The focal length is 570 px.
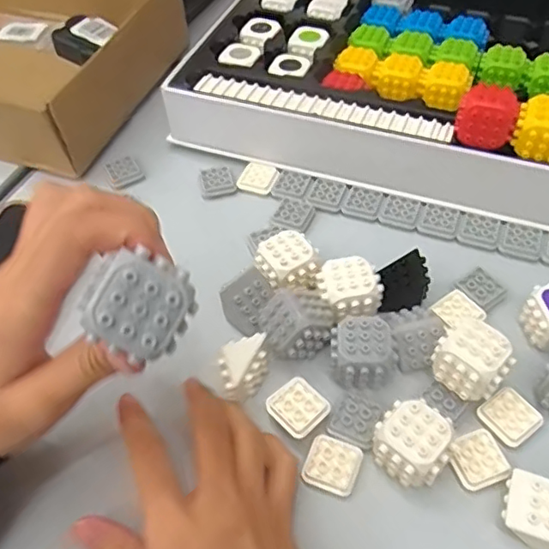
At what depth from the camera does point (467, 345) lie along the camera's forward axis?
0.305 m

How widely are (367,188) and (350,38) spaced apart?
0.147 meters

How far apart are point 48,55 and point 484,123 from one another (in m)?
0.421

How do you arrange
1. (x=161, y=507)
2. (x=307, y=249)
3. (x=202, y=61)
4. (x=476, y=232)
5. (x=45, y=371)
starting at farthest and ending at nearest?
1. (x=202, y=61)
2. (x=476, y=232)
3. (x=307, y=249)
4. (x=161, y=507)
5. (x=45, y=371)

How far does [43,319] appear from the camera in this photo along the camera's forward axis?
219mm

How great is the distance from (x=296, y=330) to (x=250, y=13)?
318mm

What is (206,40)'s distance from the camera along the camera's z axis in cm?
47.3

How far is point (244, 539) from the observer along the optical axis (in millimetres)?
248

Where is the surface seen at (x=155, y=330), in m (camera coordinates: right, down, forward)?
(-0.040, 0.019, 0.194)

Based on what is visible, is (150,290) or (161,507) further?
(161,507)

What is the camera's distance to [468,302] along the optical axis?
1.185ft

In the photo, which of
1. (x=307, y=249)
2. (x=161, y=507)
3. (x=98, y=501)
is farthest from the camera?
(x=307, y=249)

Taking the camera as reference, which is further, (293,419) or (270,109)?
(270,109)

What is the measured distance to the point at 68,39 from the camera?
0.555 meters

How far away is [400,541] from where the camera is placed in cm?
28.6

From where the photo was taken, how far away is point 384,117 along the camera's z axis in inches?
16.15

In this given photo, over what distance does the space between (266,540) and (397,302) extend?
16.6 cm

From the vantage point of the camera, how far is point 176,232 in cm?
42.1

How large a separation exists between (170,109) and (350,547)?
33.1 centimetres

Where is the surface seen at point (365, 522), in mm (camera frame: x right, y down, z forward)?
(46, 126, 292)

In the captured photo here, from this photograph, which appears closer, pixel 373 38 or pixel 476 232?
pixel 476 232

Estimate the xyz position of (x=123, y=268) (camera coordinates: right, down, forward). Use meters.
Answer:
(-0.051, -0.002, 0.191)

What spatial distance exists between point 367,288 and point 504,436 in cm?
11.0
